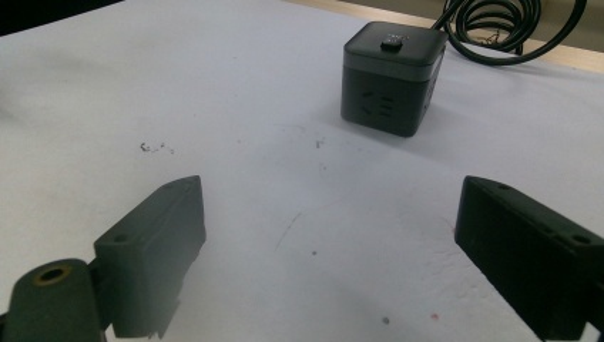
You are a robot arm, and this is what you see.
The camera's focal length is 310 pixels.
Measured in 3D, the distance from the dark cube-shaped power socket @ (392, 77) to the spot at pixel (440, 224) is 9.5 cm.
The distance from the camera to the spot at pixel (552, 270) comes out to 6.4 cm.
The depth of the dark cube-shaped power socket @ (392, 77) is 19.8 cm.
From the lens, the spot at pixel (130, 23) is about 41.8 cm away.
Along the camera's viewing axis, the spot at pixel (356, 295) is 14.6 cm out.
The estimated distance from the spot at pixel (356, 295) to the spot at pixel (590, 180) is 16.2 cm.
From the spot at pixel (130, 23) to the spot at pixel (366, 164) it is 39.9 cm.
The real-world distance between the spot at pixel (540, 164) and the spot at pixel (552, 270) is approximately 16.9 cm.
